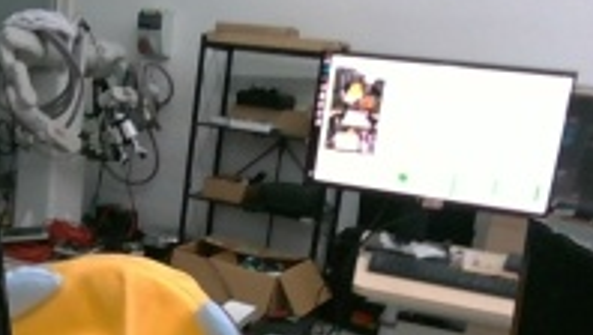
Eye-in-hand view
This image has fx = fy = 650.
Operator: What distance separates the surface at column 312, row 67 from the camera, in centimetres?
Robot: 331
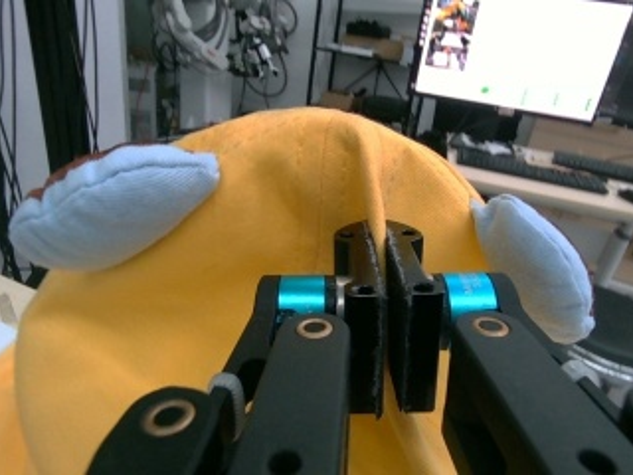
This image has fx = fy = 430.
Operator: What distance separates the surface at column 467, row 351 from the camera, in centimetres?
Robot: 6
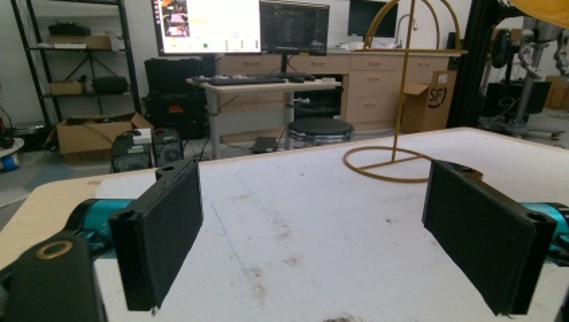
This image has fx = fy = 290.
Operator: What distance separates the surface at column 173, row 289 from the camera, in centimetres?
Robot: 23
